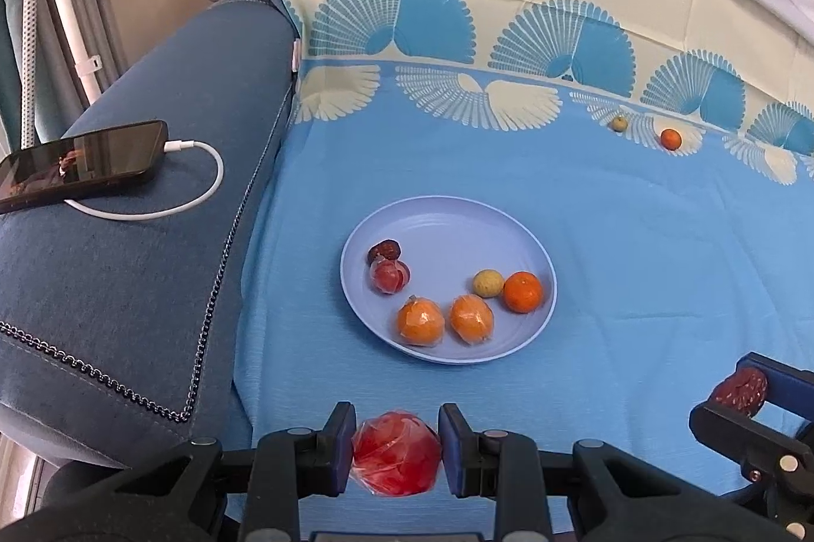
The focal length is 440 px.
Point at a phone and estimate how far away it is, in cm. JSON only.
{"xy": [118, 157], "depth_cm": 25.5}
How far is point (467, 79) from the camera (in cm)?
65.0
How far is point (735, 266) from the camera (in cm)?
44.8
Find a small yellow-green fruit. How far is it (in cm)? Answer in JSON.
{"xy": [488, 282], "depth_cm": 39.1}
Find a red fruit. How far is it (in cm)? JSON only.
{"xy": [743, 391], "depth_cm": 13.2}
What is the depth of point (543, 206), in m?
0.494
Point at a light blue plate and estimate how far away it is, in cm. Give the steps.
Location: (449, 239)
Endpoints: (341, 280), (556, 280)
Size in pixels = 556 - 341 = 215 px
Real size ≈ 20.0 cm
Depth = focal length · real size / size in pixels = 440 · 20.0 / 215 = 40.9 cm
